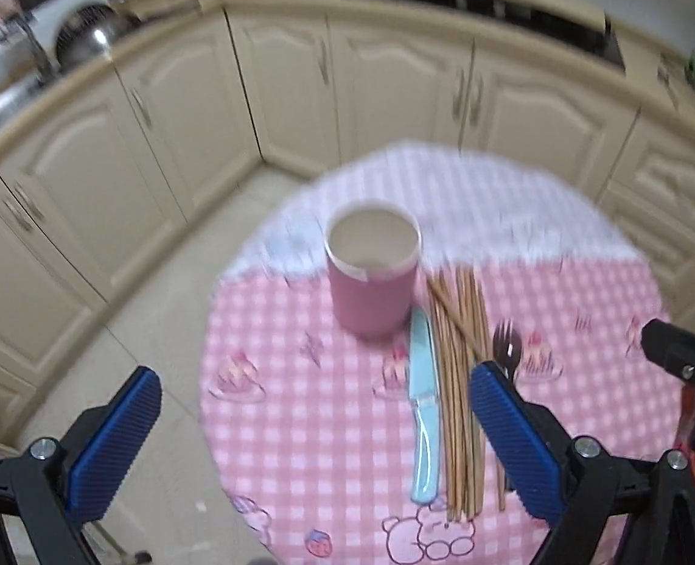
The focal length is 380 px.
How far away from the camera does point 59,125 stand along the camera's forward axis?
690 millimetres

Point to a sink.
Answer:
[1,111]

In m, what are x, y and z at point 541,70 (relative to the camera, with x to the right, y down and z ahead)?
(0.436, -0.449, 0.641)

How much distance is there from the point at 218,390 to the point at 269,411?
57 millimetres

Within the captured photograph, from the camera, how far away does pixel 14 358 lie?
81.8cm

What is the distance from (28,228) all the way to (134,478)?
0.786 m

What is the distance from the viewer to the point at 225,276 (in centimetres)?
41.5

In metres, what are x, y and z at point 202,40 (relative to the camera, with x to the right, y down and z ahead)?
(-0.448, -0.768, 0.944)

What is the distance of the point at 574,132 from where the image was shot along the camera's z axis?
2.312ft

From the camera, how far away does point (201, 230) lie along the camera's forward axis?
1.387m

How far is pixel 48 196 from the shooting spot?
2.484 feet

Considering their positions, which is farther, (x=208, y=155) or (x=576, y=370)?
(x=208, y=155)

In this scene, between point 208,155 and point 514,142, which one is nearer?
point 514,142

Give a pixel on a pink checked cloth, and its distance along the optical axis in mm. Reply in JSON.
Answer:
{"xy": [324, 402], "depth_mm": 337}

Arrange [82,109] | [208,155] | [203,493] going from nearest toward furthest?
[82,109]
[203,493]
[208,155]

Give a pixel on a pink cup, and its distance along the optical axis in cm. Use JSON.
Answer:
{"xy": [372, 274], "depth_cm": 28.2}

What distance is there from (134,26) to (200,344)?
1.047 meters

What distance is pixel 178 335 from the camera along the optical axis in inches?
45.16

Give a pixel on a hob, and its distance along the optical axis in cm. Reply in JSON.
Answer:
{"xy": [482, 0], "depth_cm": 67.7}

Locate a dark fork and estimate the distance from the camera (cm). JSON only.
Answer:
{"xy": [505, 348], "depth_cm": 35.6}

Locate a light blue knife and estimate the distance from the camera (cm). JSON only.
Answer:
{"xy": [424, 414], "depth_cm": 32.6}

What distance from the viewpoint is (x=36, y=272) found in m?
0.809

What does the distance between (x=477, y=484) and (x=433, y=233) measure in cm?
28.2
